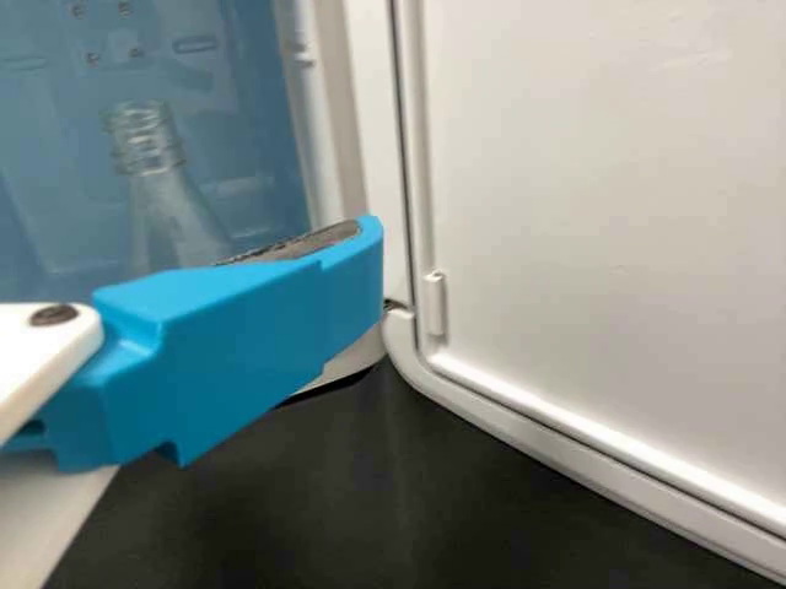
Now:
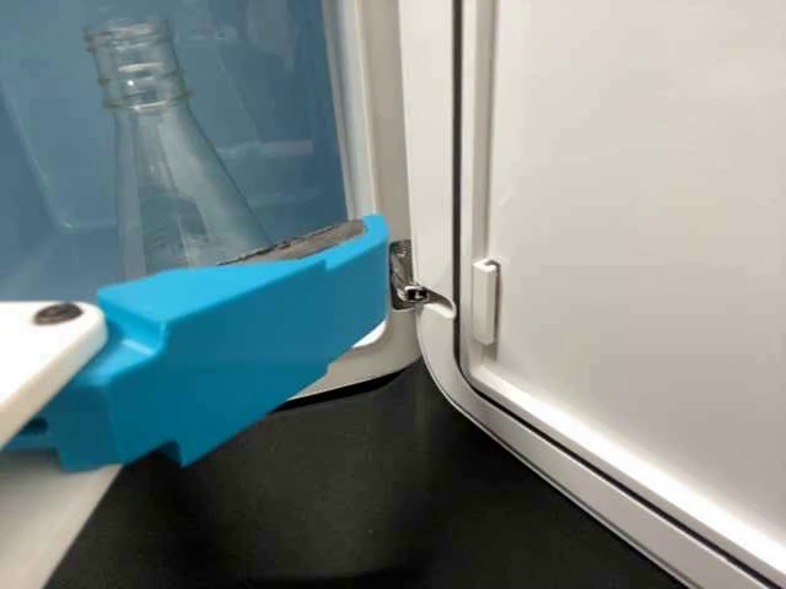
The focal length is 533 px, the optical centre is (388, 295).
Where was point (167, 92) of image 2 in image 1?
[168, 160]
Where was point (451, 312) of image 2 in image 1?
[409, 313]
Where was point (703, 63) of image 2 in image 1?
[553, 140]
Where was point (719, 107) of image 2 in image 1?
[566, 166]
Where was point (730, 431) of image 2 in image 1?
[601, 374]
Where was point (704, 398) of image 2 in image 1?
[583, 354]
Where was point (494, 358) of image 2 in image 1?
[446, 346]
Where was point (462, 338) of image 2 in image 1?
[420, 333]
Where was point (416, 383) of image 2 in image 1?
[385, 375]
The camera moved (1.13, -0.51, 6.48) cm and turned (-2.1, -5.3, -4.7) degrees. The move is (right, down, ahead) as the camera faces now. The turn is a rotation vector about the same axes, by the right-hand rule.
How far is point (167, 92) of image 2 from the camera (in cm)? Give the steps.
Match in image 1: (168, 160)
Lens distortion: small
Without the rotation = (168, 160) rotated by (2.1, 5.3, 4.7) degrees = (234, 128)
Disparity in x = 234 - 167 = 67 px
Pixels from centre = 234 - 388 = -154 px
Depth = (focal length · move right - pixels from centre · move ahead) / disparity = (533 · 1.13 - (-154) · 6.48) / 67 = (602.29 - (-997.92)) / 67 = 1600.21 / 67 = 23.9 cm
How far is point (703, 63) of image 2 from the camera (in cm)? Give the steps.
Match in image 1: (553, 140)
Lens distortion: small
Without the rotation = (553, 140) rotated by (2.1, 5.3, 4.7) degrees = (625, 130)
Disparity in x = 625 - 703 = -78 px
Pixels from centre = 625 - 388 = 237 px
Depth = (focal length · move right - pixels from centre · move ahead) / disparity = (533 · 1.13 - 237 · 6.48) / (-78) = (602.29 - 1535.76) / (-78) = -933.47 / (-78) = 12.0 cm
